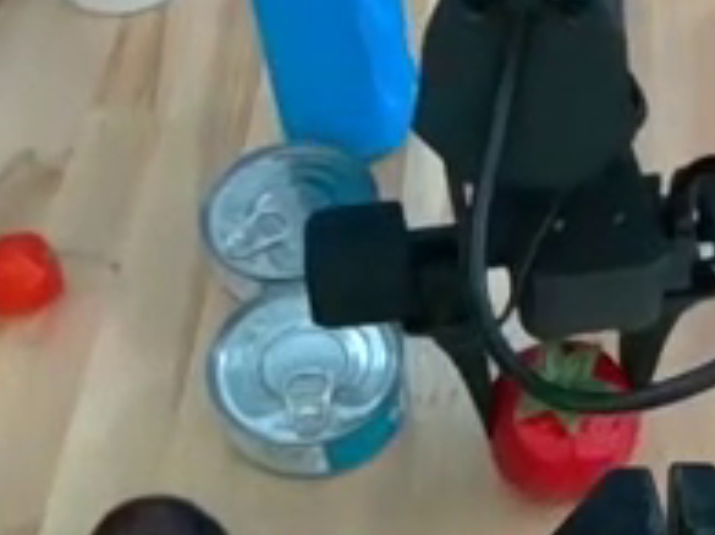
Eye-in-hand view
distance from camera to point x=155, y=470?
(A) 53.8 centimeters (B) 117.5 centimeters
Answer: A
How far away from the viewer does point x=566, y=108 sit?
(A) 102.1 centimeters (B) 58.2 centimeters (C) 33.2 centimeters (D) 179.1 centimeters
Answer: C
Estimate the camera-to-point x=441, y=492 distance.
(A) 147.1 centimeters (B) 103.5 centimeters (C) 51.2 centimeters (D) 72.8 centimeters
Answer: C
